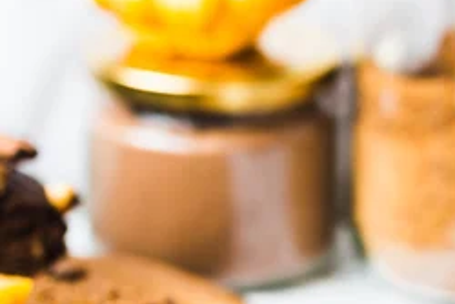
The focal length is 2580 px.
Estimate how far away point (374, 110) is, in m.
0.862
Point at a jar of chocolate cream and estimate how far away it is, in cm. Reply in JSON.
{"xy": [215, 164], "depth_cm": 86.1}
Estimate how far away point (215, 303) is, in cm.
82.7
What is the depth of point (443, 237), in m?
0.853
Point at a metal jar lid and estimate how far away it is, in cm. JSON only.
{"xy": [210, 82], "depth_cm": 85.3}
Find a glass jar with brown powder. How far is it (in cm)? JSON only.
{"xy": [435, 170], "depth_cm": 84.4}
